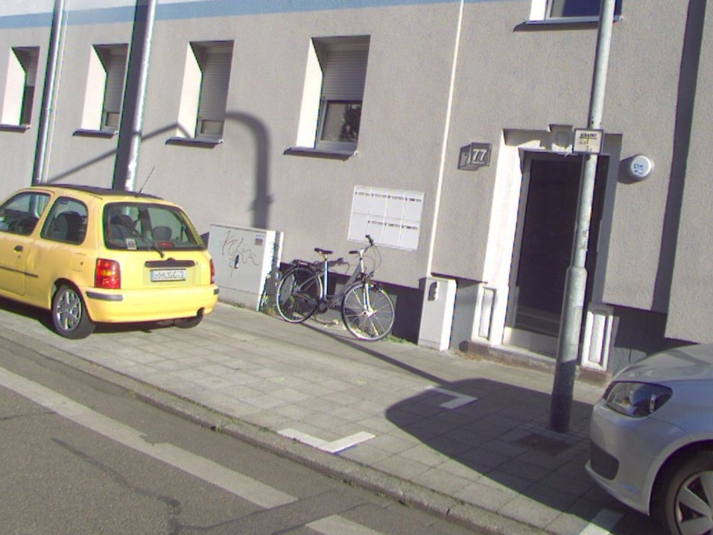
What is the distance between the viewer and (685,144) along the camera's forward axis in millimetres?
7101

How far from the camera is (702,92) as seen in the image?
6.95 meters

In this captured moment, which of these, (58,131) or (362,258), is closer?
(362,258)

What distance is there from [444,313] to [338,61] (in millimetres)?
3839

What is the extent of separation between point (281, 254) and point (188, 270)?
252 centimetres

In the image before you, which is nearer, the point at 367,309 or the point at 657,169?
the point at 657,169

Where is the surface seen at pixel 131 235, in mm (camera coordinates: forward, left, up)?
(8340, 2496, 349)

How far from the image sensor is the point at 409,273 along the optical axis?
8921 mm

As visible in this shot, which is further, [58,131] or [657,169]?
[58,131]

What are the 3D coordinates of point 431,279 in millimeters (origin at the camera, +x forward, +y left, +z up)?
(8737, -897, -126)

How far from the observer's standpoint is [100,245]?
7121 millimetres

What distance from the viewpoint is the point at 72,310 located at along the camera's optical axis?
7.14 m

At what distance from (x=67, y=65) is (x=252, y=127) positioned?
488 cm

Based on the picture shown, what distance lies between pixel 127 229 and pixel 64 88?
642 centimetres

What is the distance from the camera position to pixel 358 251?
9.41 metres

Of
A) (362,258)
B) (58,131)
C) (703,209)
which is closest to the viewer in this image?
(703,209)

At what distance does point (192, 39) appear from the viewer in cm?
1140

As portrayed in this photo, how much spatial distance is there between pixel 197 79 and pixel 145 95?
876 mm

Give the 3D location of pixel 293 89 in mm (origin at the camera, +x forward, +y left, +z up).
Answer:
(10118, 867, 2367)

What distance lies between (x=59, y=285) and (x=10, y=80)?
9.01 metres

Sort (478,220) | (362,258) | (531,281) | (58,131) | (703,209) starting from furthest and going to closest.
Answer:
(58,131) → (531,281) → (362,258) → (478,220) → (703,209)

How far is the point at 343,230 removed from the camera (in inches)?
377

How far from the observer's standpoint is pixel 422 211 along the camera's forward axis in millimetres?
8887
